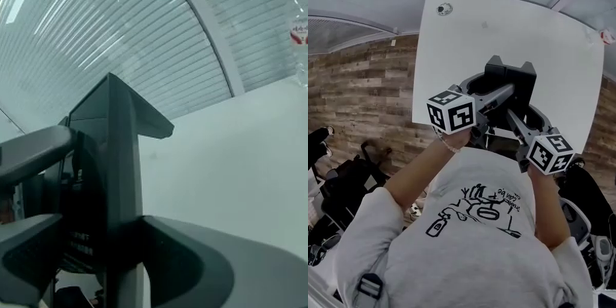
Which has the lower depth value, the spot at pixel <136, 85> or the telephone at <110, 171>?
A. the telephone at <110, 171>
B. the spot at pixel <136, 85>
A
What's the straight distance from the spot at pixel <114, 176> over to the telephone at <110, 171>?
0.4 cm
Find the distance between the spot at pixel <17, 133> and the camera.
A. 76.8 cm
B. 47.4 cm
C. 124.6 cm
A
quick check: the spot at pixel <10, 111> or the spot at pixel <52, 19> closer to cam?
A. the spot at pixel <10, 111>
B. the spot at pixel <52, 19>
B
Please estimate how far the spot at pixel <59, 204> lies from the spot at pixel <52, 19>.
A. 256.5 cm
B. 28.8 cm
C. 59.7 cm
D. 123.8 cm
C
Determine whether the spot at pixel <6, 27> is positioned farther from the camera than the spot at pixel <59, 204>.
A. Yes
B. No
A
